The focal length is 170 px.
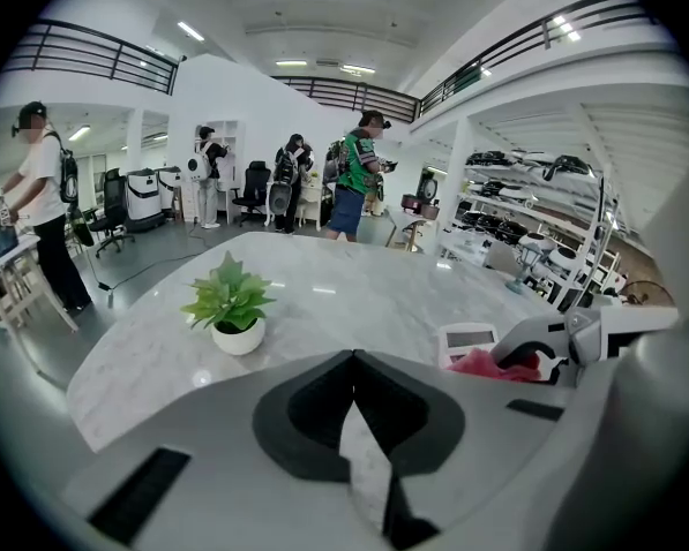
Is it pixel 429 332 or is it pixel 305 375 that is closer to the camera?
pixel 305 375

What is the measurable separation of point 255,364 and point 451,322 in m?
0.328

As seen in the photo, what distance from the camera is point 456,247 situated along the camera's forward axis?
7.831 feet

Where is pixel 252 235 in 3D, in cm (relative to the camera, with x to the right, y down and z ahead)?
(-30.1, -12.7, 52.3)

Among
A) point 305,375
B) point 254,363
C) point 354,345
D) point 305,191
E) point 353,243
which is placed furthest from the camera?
point 305,191

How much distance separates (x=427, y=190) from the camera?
80.51 inches

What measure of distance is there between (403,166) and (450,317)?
17.803ft

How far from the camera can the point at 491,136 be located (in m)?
2.129

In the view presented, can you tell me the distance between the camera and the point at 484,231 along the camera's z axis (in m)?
1.783

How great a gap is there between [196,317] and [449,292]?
1.579ft

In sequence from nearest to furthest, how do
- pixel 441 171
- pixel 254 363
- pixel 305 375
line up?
pixel 305 375 < pixel 254 363 < pixel 441 171

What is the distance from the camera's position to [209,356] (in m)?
0.169

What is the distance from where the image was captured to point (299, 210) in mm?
3179

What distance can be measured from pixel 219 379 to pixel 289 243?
41.2 centimetres

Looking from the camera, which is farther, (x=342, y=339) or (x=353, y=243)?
(x=353, y=243)

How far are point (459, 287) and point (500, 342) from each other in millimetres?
338

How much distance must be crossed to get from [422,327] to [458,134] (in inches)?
131.41

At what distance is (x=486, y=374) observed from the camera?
123 millimetres

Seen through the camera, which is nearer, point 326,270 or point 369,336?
point 369,336

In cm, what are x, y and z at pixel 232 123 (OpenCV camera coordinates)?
(-206.6, -272.2, 221.0)

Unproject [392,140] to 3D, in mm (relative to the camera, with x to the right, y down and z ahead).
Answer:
(1326, -3759, 3953)

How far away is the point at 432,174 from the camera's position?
14.720 feet

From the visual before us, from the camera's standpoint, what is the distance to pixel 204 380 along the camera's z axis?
0.144m
